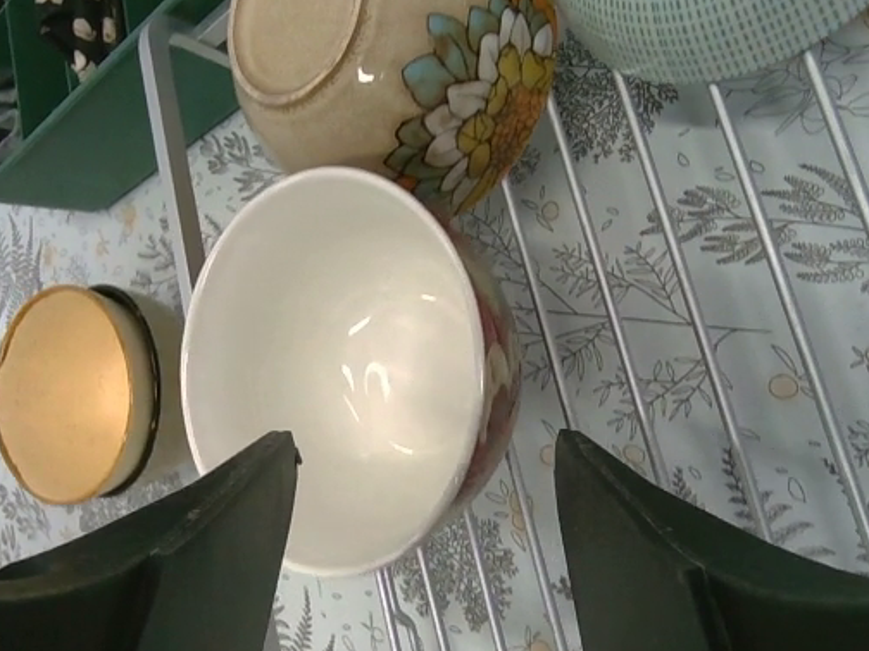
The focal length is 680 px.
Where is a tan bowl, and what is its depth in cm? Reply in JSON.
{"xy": [75, 374], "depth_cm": 33.6}
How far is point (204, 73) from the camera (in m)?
0.33
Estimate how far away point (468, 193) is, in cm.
22.8
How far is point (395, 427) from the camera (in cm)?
23.2
